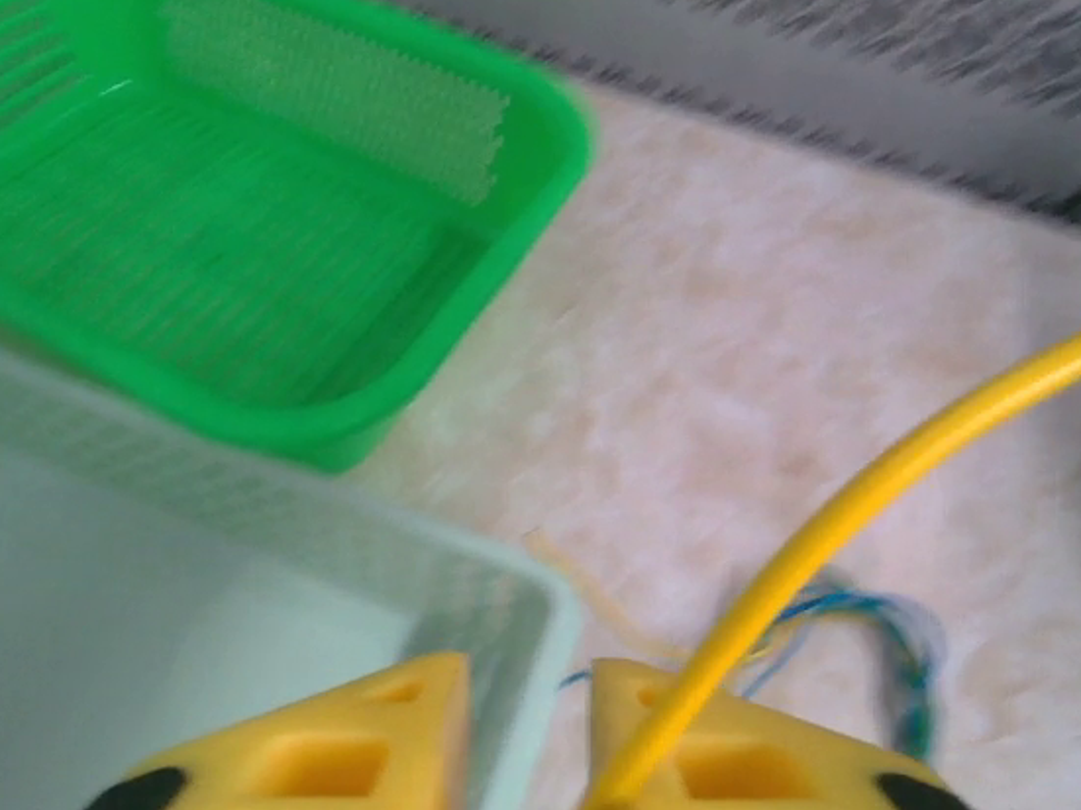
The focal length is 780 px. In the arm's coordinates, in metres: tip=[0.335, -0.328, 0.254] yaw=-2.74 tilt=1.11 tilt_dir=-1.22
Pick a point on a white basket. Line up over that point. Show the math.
White basket: pixel (130, 583)
Going straight down, the gripper lands: below the image
Error right in the image ≈ -0.149 m
Error up in the image ≈ 0.109 m
Image right, in the arm's axes = (cos(yaw), sin(yaw)) = (cos(-2.74), sin(-2.74)) = (-0.920, -0.391)
Image up, in the arm's axes = (-sin(yaw), cos(yaw)) = (0.391, -0.920)
Move = error right · image right + error up · image up = -0.149 · (-0.920, -0.391) + 0.109 · (0.391, -0.920) = (0.180, -0.042) m
Target = tip + move = (0.335, -0.328) + (0.180, -0.042) = (0.515, -0.370) m
Length of the move = √(0.180² + (-0.042)²) = 0.185 m
Lined up already (within 0.02 m)? 0.185 ≥ 0.02, so no
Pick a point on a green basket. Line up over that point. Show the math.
Green basket: pixel (248, 189)
Going straight down, the gripper lands: below the image
Error right in the image ≈ -0.152 m
Error up in the image ≈ 0.360 m
Image right, in the arm's axes = (cos(yaw), sin(yaw)) = (cos(-2.74), sin(-2.74)) = (-0.920, -0.391)
Image up, in the arm's axes = (-sin(yaw), cos(yaw)) = (0.391, -0.920)
Move = error right · image right + error up · image up = -0.152 · (-0.920, -0.391) + 0.360 · (0.391, -0.920) = (0.281, -0.272) m
Target = tip + move = (0.335, -0.328) + (0.281, -0.272) = (0.616, -0.600) m
Length of the move = √(0.281² + (-0.272)²) = 0.391 m
Lined up already (within 0.02 m)? 0.391 ≥ 0.02, so no
